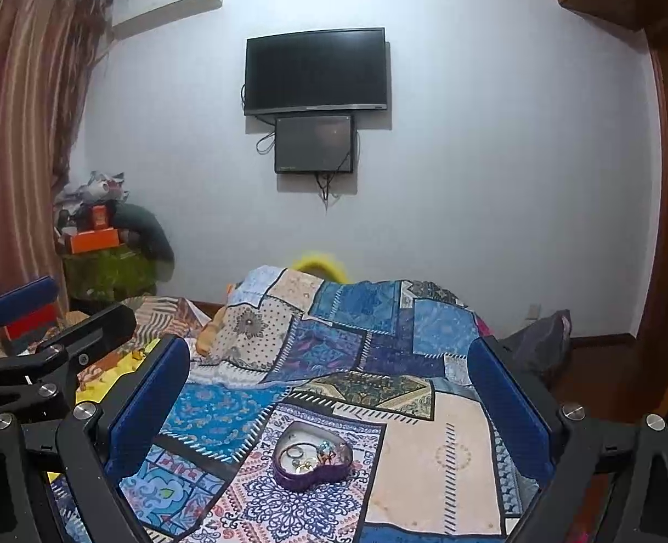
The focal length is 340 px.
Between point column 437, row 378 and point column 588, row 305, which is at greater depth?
point column 588, row 305
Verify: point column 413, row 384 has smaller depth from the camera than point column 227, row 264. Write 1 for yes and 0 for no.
1
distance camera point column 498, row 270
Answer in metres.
1.65
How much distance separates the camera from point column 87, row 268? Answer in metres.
1.51
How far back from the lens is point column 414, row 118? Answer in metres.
1.51
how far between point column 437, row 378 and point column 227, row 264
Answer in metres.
1.49
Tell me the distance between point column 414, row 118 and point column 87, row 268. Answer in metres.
1.91
